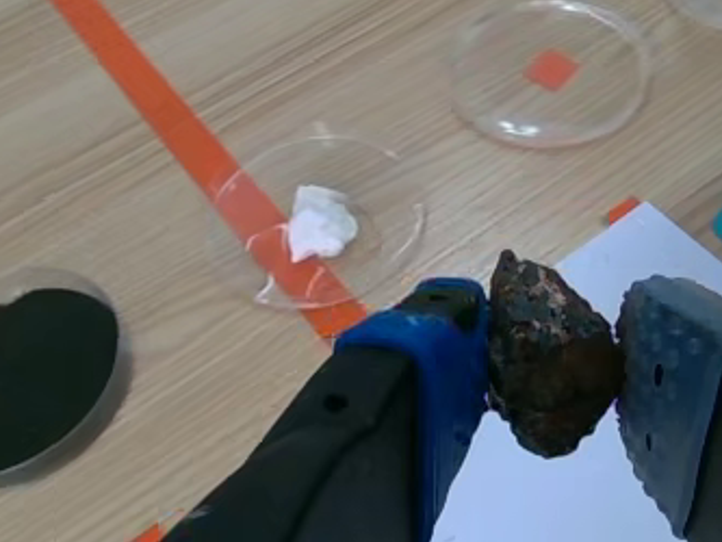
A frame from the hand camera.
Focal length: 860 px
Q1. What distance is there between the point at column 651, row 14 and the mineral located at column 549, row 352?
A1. 32.5 centimeters

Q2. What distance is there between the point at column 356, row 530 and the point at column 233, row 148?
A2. 31.0 centimeters

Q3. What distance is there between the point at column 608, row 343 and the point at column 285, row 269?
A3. 22.5 centimeters

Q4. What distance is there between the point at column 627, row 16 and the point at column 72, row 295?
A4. 27.8 centimeters

